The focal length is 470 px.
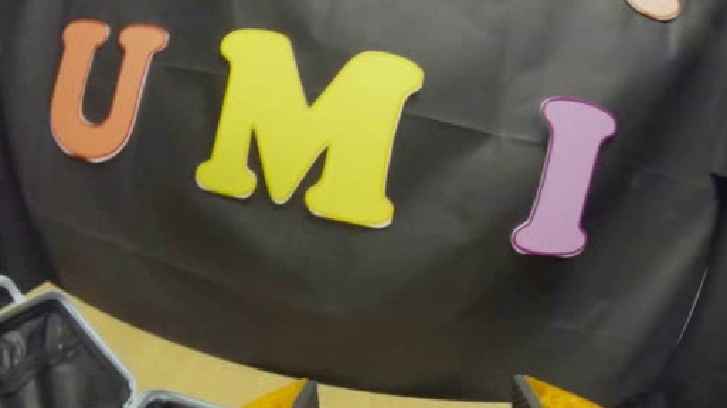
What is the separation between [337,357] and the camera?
0.879 metres

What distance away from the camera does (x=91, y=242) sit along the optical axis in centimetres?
90.2

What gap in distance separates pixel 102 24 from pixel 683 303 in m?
1.471

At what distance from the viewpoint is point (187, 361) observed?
0.857 m

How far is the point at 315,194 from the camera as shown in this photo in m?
0.823

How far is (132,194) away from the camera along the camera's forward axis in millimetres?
871

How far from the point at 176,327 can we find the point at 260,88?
1.905 feet

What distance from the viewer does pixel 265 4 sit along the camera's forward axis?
790 mm

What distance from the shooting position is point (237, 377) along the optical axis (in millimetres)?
849

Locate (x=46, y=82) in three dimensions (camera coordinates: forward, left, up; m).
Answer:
(0.855, 0.735, 0.320)

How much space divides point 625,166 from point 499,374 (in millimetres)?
540

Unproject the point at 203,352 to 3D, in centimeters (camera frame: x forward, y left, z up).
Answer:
(90.4, 34.6, -35.0)

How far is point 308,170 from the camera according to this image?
82.4cm

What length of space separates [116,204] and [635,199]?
1063 millimetres

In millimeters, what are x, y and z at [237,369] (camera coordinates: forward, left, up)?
(882, 266, -380)

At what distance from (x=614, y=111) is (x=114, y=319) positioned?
3.851ft

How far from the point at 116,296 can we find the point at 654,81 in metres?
1.234

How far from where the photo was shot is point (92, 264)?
0.911 m
